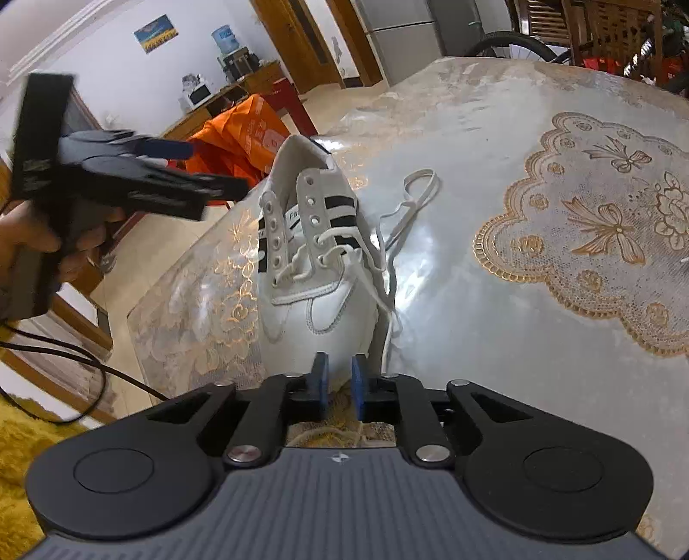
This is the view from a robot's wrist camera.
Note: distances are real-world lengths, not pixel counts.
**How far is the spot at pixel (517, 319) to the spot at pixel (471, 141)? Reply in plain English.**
The actual distance between the spot at pixel (517, 319) and the spot at pixel (471, 141) is close to 0.239 m.

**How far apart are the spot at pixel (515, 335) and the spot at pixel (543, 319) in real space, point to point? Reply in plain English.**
The spot at pixel (515, 335) and the spot at pixel (543, 319) sit about 0.023 m from each other.

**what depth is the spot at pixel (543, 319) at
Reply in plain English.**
Looking through the camera, the spot at pixel (543, 319) is about 0.178 m away.

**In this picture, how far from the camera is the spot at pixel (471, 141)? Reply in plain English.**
The distance between the camera and the spot at pixel (471, 141) comes out to 0.329 m.

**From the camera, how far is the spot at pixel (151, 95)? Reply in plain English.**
The distance between the lens and the spot at pixel (151, 95) is 2.757 m.

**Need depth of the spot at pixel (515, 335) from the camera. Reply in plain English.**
The range from the camera to the spot at pixel (515, 335) is 0.180 m.

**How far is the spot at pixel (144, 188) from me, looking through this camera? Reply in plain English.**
The distance between the camera and the spot at pixel (144, 188) comes out to 0.138 m.

